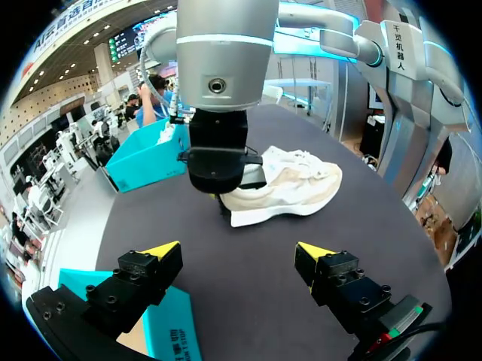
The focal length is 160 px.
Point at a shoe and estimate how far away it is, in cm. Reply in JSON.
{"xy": [302, 182], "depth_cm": 28.4}
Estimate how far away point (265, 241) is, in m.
0.32
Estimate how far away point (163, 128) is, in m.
0.75
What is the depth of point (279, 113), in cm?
89.6
